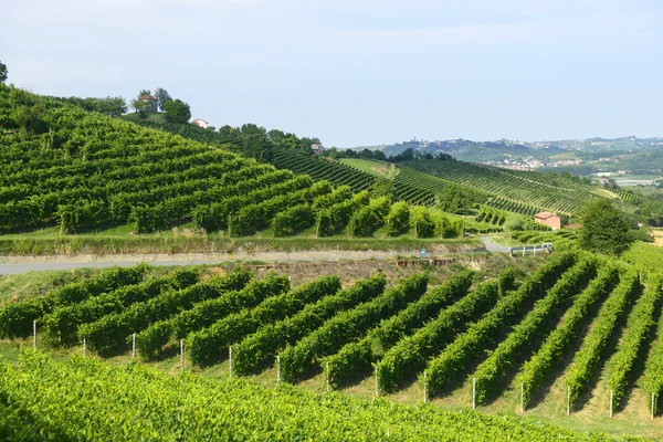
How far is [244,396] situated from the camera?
17812 millimetres

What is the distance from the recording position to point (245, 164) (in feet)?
185

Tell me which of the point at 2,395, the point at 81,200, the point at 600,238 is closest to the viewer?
the point at 2,395

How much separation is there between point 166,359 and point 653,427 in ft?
66.6

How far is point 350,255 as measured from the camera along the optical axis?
43.3m

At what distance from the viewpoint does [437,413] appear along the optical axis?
19.1 meters

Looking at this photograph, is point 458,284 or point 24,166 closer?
point 458,284

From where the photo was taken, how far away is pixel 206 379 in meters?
20.0

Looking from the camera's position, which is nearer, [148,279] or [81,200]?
[148,279]

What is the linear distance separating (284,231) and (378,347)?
19888 millimetres

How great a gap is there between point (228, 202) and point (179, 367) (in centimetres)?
2244

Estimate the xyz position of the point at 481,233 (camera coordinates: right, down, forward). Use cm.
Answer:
(1554, 132, 5844)

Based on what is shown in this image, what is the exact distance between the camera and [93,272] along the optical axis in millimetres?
31906

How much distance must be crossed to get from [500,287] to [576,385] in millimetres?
12262

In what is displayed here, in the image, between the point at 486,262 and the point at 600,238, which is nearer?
the point at 486,262

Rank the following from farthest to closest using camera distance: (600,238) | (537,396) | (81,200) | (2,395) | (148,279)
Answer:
1. (600,238)
2. (81,200)
3. (148,279)
4. (537,396)
5. (2,395)

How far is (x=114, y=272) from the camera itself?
29.5m

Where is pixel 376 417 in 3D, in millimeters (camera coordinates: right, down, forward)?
(1382, 6058, 17391)

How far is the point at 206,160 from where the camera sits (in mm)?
54188

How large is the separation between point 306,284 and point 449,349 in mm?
9139

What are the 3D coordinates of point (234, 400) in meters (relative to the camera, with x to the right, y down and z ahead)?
(-2.83, 5.26, 16.48)

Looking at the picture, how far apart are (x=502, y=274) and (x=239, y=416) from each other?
25410 mm

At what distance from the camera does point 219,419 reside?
46.0ft
